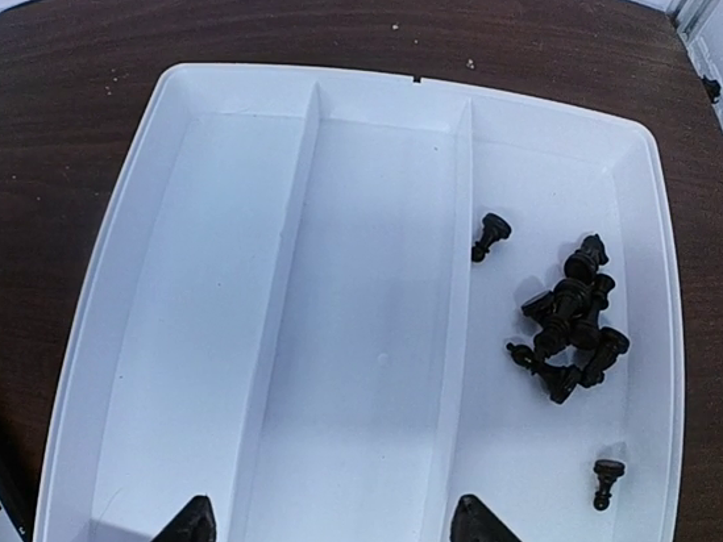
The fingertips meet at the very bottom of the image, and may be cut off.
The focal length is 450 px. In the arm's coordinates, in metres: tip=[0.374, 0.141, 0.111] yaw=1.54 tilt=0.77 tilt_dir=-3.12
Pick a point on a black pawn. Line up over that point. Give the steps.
Black pawn: at (607, 470)
Where the gripper would land: (346, 483)
Offset right in the picture ≈ 0.122 m
Offset up in the picture ≈ -0.006 m, after correcting for the viewing angle (in raw pixels, the point is above the landing spot)
Picture right, in the arm's axes = (cos(yaw), sin(yaw)) = (cos(1.54), sin(1.54)) = (0.031, 1.000)
Picture up, in the arm's axes = (-sin(yaw), cos(yaw)) = (-1.000, 0.031)
Move = offset right · picture right + offset up · picture up = 0.122 · (0.031, 1.000) + (-0.006) · (-1.000, 0.031) = (0.010, 0.122) m
New position = tip + move = (0.374, 0.141) + (0.010, 0.122) = (0.384, 0.263) m
Distance to move = √(0.010² + 0.122²) = 0.122 m
Lined up to begin with (within 0.02 m)? 0.122 ≥ 0.02, so no
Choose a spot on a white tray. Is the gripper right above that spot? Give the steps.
White tray: at (286, 309)
Where the gripper would land: (346, 483)
Offset right in the picture ≈ -0.026 m
Offset up in the picture ≈ 0.080 m
Picture right, in the arm's axes = (cos(yaw), sin(yaw)) = (cos(1.54), sin(1.54)) = (0.031, 1.000)
Picture up, in the arm's axes = (-sin(yaw), cos(yaw)) = (-1.000, 0.031)
Move = offset right · picture right + offset up · picture up = -0.026 · (0.031, 1.000) + 0.080 · (-1.000, 0.031) = (-0.081, -0.024) m
New position = tip + move = (0.374, 0.141) + (-0.081, -0.024) = (0.293, 0.117) m
Distance to move = √((-0.081)² + (-0.024)²) = 0.084 m
Lined up (within 0.02 m)? 0.084 ≥ 0.02, so no
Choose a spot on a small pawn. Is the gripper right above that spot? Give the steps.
Small pawn: at (581, 266)
Where the gripper would land: (346, 483)
Offset right in the picture ≈ 0.119 m
Offset up in the picture ≈ 0.094 m
Picture right, in the arm's axes = (cos(yaw), sin(yaw)) = (cos(1.54), sin(1.54)) = (0.031, 1.000)
Picture up, in the arm's axes = (-sin(yaw), cos(yaw)) = (-1.000, 0.031)
Move = offset right · picture right + offset up · picture up = 0.119 · (0.031, 1.000) + 0.094 · (-1.000, 0.031) = (-0.090, 0.122) m
New position = tip + move = (0.374, 0.141) + (-0.090, 0.122) = (0.284, 0.263) m
Distance to move = √((-0.090)² + 0.122²) = 0.152 m
Lined up (within 0.02 m)? 0.152 ≥ 0.02, so no
